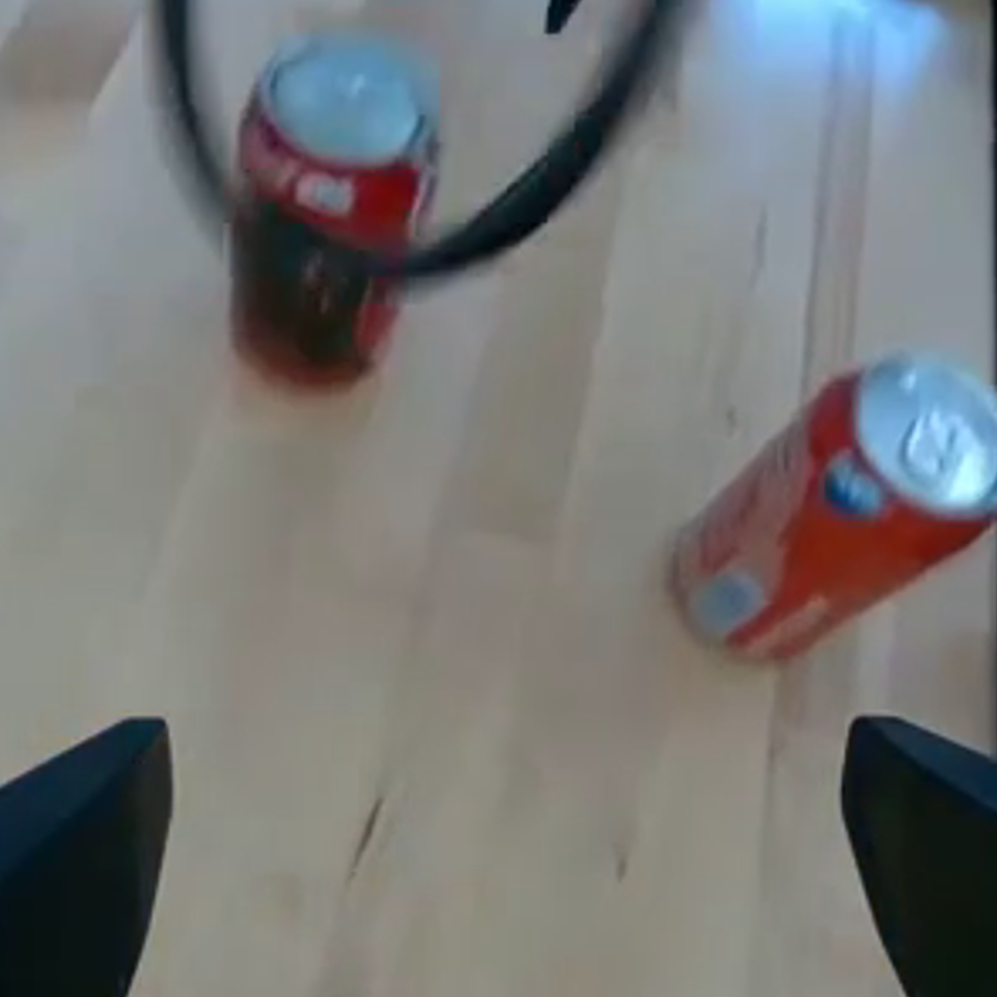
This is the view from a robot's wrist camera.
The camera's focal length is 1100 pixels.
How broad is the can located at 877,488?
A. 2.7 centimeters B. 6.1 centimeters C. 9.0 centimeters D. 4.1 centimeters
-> B
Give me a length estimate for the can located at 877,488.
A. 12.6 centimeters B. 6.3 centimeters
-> A
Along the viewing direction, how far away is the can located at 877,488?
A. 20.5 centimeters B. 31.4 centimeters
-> B
